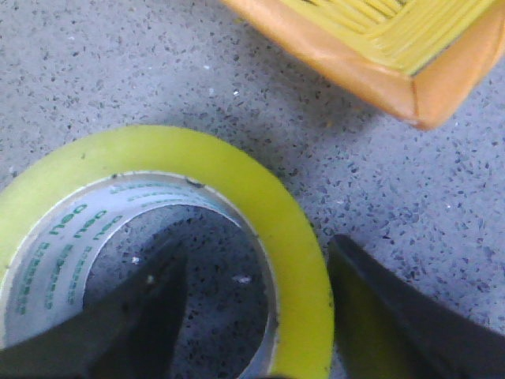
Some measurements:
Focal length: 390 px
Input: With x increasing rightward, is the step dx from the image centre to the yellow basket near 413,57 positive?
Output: Yes.
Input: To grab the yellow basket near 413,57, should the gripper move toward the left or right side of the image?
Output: Right.
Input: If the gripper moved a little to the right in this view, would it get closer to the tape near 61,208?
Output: No.
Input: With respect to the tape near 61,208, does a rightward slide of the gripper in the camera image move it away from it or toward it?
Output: Away from it.
